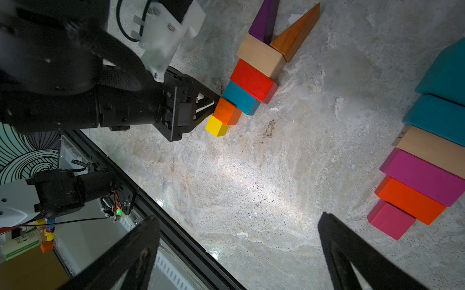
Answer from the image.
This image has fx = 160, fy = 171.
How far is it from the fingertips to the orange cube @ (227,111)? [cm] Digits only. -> 17.4
